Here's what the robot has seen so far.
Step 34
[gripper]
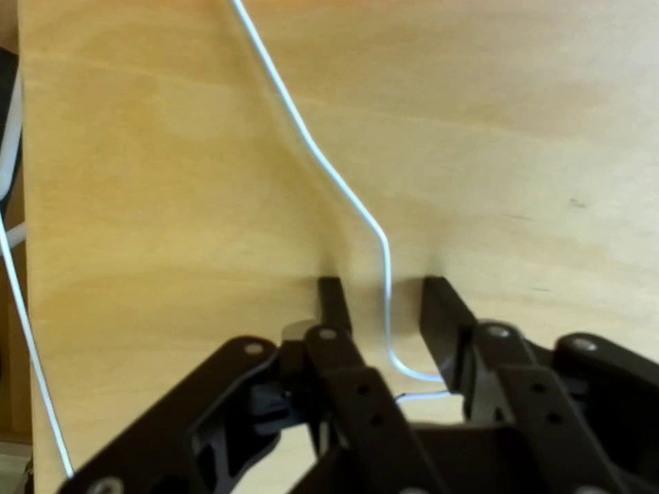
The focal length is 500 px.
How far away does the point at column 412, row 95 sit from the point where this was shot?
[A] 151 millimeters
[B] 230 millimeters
A

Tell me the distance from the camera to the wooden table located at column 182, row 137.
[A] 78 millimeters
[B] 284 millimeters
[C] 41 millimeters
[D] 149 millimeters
D

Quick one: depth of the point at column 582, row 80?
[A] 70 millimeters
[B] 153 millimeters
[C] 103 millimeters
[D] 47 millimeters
B

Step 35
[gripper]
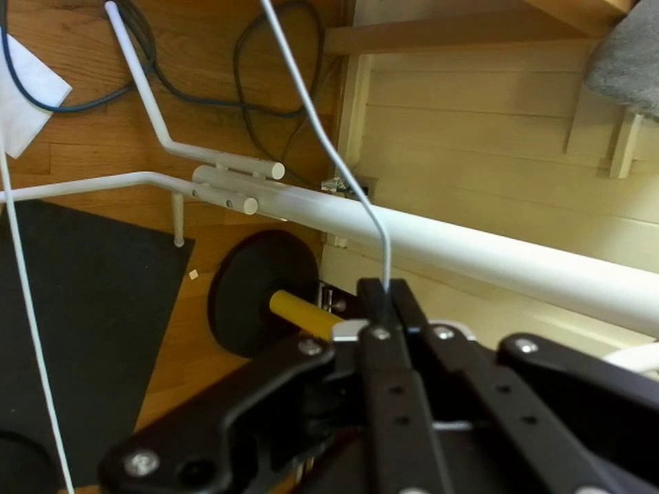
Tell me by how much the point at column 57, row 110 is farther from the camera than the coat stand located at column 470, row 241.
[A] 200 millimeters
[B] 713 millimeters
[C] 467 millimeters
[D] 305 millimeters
C

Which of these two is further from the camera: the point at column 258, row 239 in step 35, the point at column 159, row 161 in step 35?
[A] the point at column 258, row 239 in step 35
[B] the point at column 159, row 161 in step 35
A

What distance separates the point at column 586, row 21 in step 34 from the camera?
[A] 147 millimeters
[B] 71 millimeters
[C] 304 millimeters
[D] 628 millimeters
A

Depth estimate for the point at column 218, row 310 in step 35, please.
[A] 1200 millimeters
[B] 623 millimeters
A

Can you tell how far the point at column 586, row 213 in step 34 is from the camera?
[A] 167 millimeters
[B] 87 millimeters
A

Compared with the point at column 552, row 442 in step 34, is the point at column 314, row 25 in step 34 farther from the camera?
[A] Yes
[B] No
A

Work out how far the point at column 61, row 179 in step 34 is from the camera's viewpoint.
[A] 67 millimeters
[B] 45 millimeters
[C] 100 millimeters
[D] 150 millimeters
D

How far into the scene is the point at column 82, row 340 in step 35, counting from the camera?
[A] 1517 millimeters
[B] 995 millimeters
B

